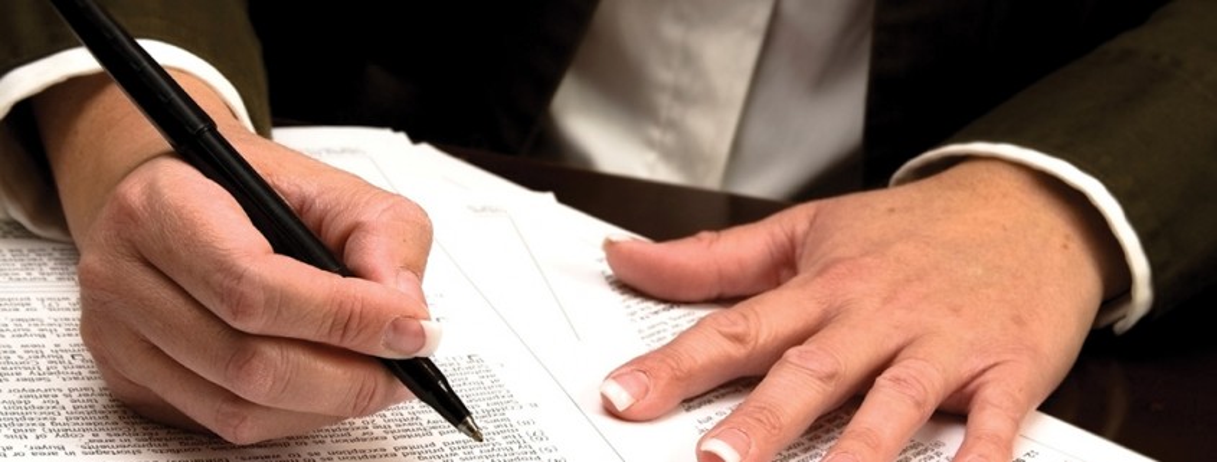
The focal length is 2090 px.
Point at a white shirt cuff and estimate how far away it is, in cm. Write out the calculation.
Position in the image: (1088, 189)
Edges: (946, 146), (1151, 284)
Span in pixels = √((1151 - 946)² + (284 - 146)²) = 247 px
Real span ≈ 7.8 cm
Distance = focal length · real span / span in pixels = 2090 · 7.8 / 247 = 66.0 cm
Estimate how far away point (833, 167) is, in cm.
84.6
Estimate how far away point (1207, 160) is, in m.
0.688
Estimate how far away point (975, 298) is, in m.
0.616
